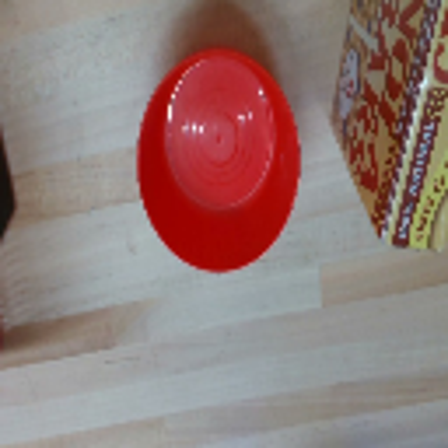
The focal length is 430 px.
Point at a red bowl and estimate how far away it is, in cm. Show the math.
Pixel: (218, 148)
Endpoints: (141, 161), (299, 161)
Apparent span = 299 − 141 = 158 px
Actual span ≈ 10.5 cm
Depth = focal length × actual span / apparent span = 430 × 10.5 / 158 = 28.6 cm
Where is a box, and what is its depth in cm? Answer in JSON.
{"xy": [390, 106], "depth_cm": 21.4}
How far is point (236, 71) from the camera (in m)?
0.293
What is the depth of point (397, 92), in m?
0.208
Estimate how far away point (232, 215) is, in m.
0.326
